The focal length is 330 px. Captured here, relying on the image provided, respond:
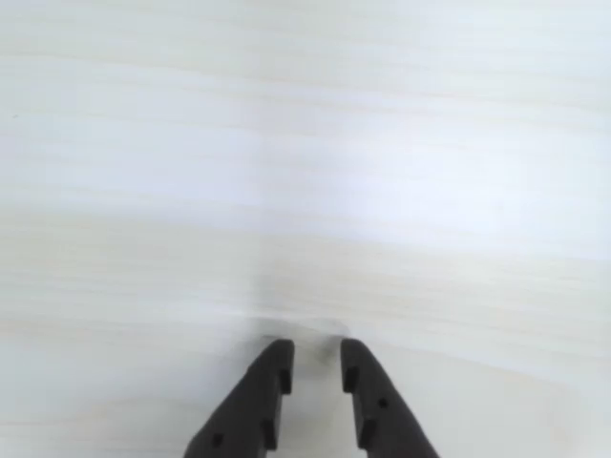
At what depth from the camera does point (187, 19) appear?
129 millimetres

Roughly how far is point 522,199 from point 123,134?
0.514 feet

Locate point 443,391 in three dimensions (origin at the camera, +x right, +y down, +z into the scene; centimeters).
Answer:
(6.4, 5.5, 12.9)

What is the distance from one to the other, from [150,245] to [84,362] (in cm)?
5.4

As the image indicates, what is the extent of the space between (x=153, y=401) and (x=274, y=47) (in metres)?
0.15

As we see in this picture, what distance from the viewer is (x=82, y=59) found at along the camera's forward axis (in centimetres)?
13.2

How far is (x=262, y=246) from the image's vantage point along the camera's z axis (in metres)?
0.13

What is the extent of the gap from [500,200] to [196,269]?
0.396 ft

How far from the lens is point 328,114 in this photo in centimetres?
12.9

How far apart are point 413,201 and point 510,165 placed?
0.04 metres

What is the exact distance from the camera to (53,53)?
0.13 metres

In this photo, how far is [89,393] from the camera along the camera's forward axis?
13.3cm

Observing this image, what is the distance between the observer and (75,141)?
0.13m

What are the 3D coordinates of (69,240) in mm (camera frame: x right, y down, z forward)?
(-83, -4, 133)

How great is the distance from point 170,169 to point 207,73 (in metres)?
0.04

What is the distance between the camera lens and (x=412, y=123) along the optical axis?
127 millimetres

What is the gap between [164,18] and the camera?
13.0cm

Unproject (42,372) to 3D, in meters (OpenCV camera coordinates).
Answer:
(-0.095, 0.049, 0.134)
